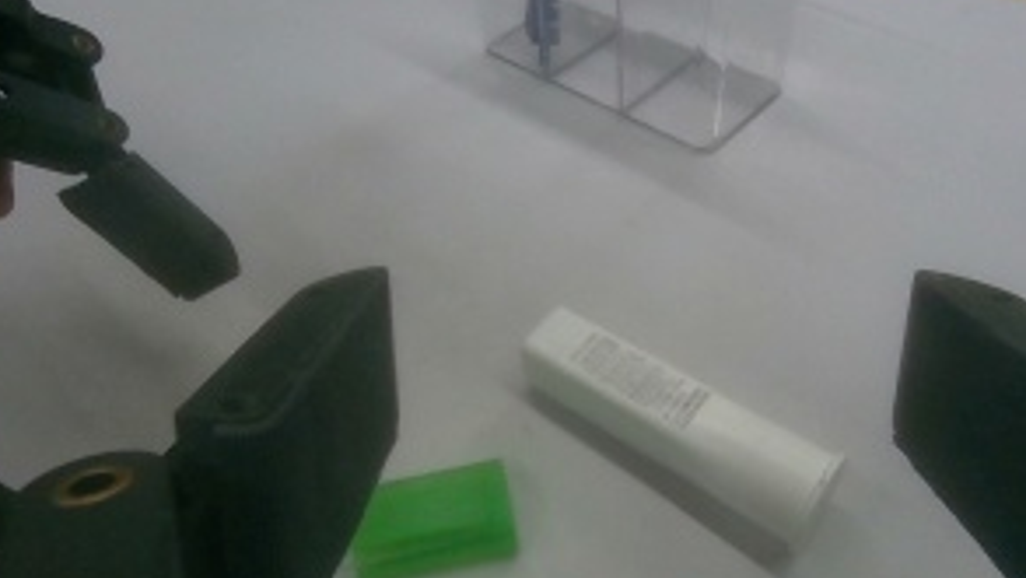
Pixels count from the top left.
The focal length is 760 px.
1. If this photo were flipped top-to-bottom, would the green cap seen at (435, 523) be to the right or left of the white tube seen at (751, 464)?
left
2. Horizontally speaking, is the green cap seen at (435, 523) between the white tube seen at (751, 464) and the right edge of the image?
no
